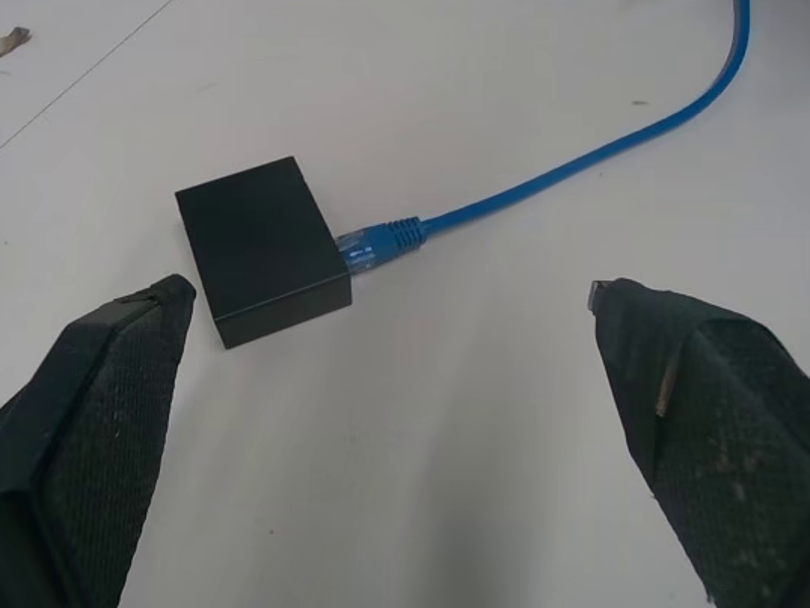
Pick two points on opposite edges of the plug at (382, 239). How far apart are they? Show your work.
Real size ~ 1.2 cm
Opposite edges: (377, 225), (391, 260)
Size in the image = sqrt((391 - 377)**2 + (260 - 225)**2) = 38 px
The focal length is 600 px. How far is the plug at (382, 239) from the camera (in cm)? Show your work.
Distance = focal length * real size / size in the image = 600 * 1.2 / 38 = 18.9 cm
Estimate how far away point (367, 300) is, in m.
0.195
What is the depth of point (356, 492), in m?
0.161
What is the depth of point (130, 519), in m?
0.074
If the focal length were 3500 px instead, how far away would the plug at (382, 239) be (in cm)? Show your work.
Distance = focal length * real size / size in the image = 3500 * 1.2 / 38 = 110.5 cm
